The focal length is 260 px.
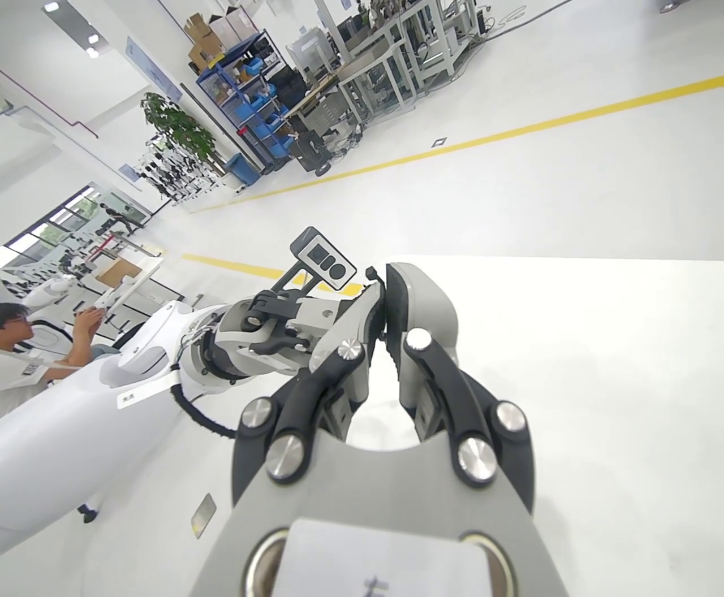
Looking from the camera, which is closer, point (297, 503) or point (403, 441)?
point (297, 503)

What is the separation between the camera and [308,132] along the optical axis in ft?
11.23

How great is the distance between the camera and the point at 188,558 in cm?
106.4

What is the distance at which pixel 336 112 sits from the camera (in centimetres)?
367.4

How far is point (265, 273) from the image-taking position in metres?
2.46

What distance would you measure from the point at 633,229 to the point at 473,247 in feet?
2.18

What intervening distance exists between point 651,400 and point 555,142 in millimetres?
1899

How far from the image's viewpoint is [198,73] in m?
3.92

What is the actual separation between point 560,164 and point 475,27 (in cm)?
322.1

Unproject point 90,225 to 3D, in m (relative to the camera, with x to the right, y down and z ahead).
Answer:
(-5.788, -1.069, 4.966)

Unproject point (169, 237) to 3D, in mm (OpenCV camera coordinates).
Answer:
(-4501, -889, 5295)

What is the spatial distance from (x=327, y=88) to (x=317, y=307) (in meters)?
4.31

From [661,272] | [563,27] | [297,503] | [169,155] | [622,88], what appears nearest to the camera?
[297,503]

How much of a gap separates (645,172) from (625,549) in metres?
1.62

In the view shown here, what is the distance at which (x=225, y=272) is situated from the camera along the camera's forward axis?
2974 mm

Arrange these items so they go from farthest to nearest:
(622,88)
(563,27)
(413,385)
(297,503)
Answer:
(563,27)
(622,88)
(413,385)
(297,503)

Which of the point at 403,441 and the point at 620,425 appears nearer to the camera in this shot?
the point at 620,425

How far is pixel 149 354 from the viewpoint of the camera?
230mm

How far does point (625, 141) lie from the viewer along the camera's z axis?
4.478 ft

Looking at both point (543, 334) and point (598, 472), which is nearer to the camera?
point (598, 472)

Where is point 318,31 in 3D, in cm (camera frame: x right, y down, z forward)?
(-86.0, -324.0, 329.7)

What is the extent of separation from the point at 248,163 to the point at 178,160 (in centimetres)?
159.6

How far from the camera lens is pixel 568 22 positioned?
98.34 inches
